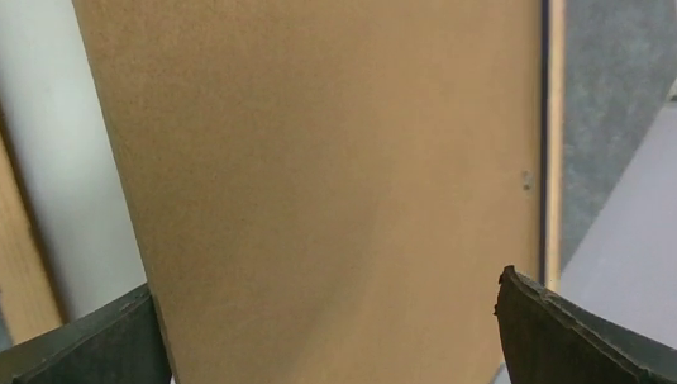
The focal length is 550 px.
Judging from the image, how far is the point at (497, 143) from the point at (41, 281)? I need it in m.
=> 0.238 metres
How distant is the point at (459, 37) from the point at (424, 51)? I need it in m.
=> 0.038 metres
From where the camera sits, does the point at (308, 203) lie nearer than the point at (424, 51)? Yes or no?
=> yes
Next: the point at (459, 37) or the point at (44, 76), which is closer to the camera?
=> the point at (44, 76)
Give me the depth of the point at (41, 281). I need it in m.
=> 0.180 metres
How far are the point at (44, 76) and the point at (308, 203) from each other? I need it in m.
=> 0.097 metres
Checking: how far is the point at (592, 99) from my camera right now? I need it in m.
=> 0.432 metres
